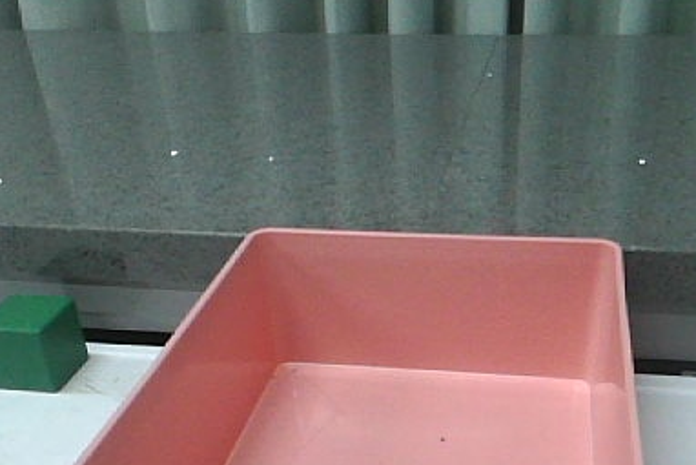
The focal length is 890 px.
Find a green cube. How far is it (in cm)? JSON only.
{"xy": [31, 338], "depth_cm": 59.8}
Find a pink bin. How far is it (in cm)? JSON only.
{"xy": [354, 378], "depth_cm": 61.4}
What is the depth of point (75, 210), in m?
0.654
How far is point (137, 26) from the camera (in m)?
1.225
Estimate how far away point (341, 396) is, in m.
0.595
